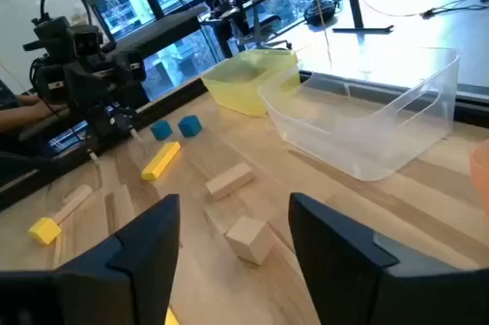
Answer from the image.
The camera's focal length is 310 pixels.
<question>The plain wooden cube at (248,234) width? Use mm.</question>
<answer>40</answer>
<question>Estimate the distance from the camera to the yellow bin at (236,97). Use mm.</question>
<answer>572</answer>
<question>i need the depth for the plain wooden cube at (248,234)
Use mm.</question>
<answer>292</answer>
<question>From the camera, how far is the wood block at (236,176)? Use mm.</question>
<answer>406</answer>
